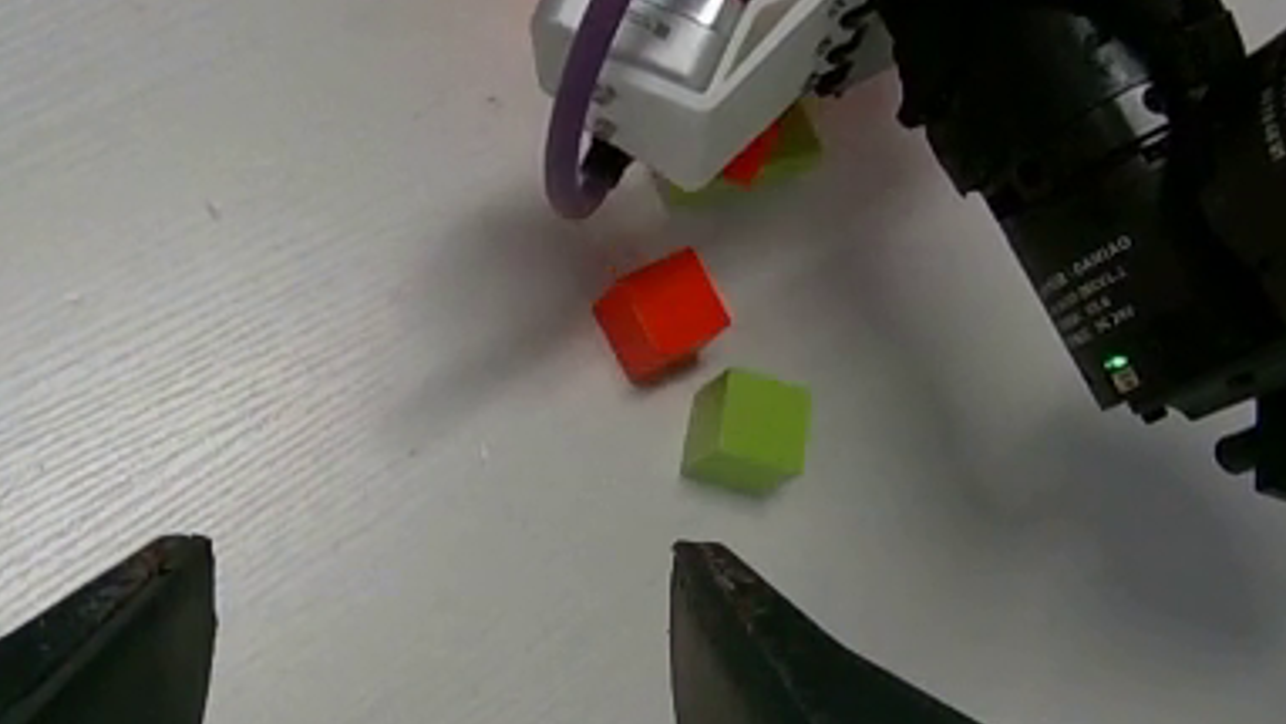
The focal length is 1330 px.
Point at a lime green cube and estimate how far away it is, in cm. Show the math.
Location: (752, 415)
Endpoints: (736, 491), (760, 376)
Apparent span = sqrt((760 - 736)^2 + (491 - 376)^2) = 117 px
True span: about 3.3 cm
Depth = focal length * true span / apparent span = 1330 * 3.3 / 117 = 37.5 cm
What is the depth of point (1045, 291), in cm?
29.8
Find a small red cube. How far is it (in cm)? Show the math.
Location: (661, 314)
Endpoints: (613, 343), (716, 287)
Apparent span = sqrt((716 - 613)^2 + (343 - 287)^2) = 117 px
True span: about 3.2 cm
Depth = focal length * true span / apparent span = 1330 * 3.2 / 117 = 36.4 cm
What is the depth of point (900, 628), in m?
0.379
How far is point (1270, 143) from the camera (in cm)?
23.9
